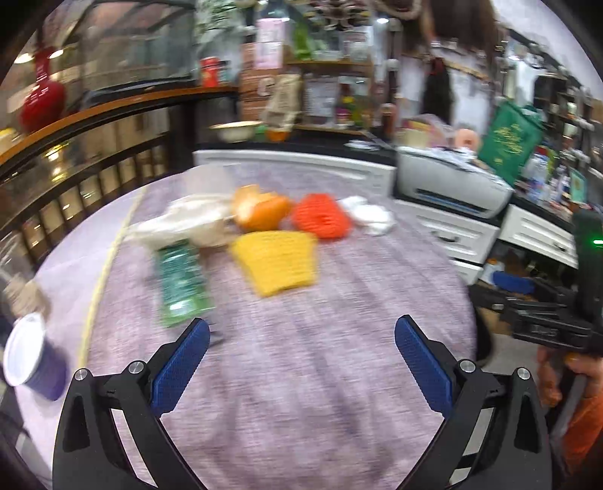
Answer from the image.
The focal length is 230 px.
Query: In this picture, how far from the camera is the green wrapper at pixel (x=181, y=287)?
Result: 0.176 meters
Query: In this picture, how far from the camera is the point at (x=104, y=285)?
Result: 0.231 meters
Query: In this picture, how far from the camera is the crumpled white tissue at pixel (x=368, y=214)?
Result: 0.353 meters
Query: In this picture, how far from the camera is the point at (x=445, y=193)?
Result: 0.616 meters
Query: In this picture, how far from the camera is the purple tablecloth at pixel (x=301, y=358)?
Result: 0.186 meters
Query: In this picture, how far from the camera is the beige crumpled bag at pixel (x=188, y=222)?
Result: 0.223 meters
